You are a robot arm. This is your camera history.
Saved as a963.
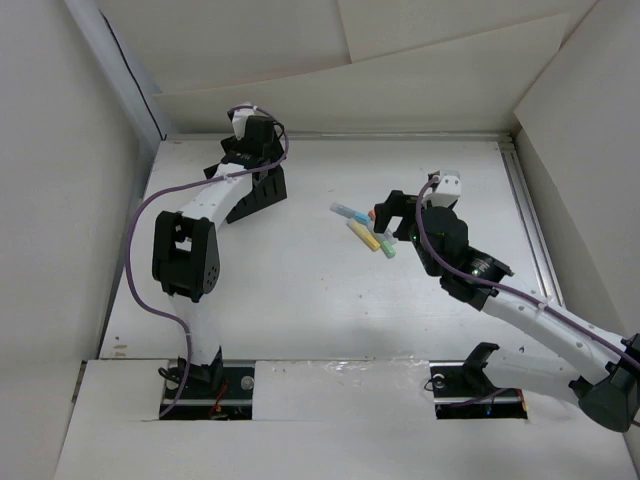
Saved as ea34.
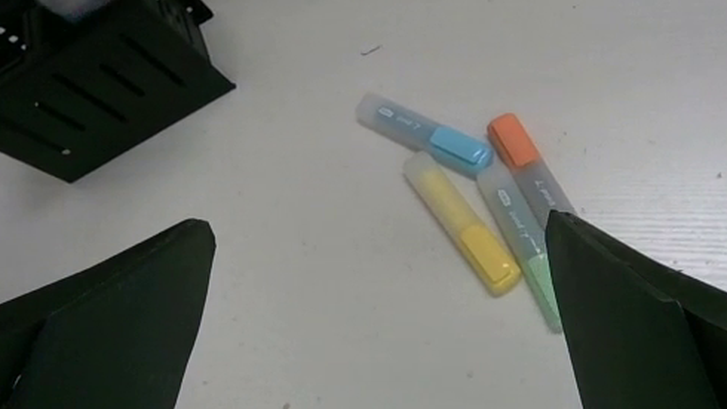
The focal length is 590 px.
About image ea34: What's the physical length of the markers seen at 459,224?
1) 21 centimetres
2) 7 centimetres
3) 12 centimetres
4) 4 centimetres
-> 3) 12 centimetres
